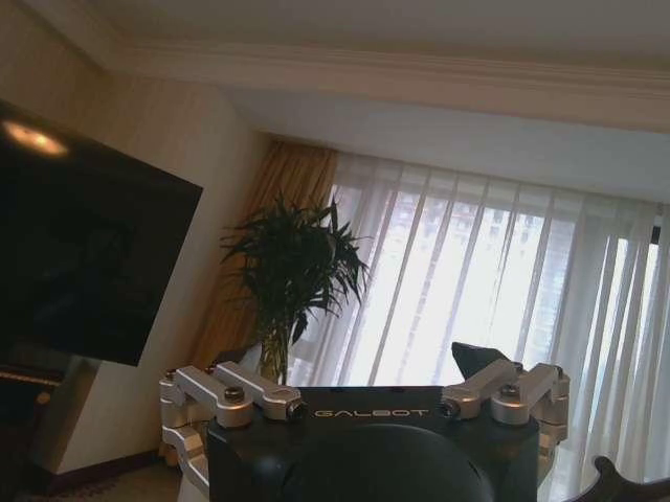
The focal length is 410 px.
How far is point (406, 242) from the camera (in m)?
2.668
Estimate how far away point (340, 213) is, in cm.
285.2
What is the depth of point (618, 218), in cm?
237.8
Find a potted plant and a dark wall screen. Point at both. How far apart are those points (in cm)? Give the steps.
Potted plant: at (294, 272), depth ~ 193.1 cm
Dark wall screen: at (85, 252), depth ~ 177.6 cm
Difference in the image plane ~ 89.7 cm
Depth difference = 193.1 - 177.6 = 15.5 cm
Distance = sqrt(difference in the image plane**2 + depth difference**2) = sqrt(89.7**2 + 15.5**2) = 91.0 cm
